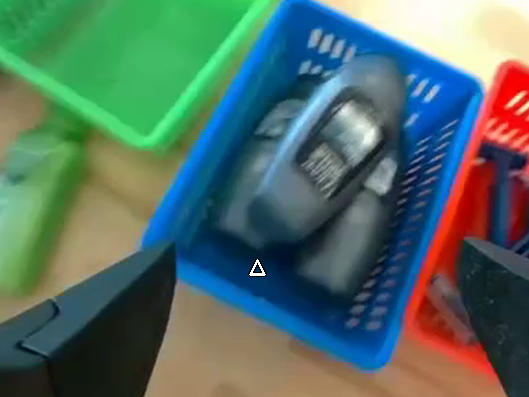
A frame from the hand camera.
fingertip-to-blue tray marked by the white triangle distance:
5 inches
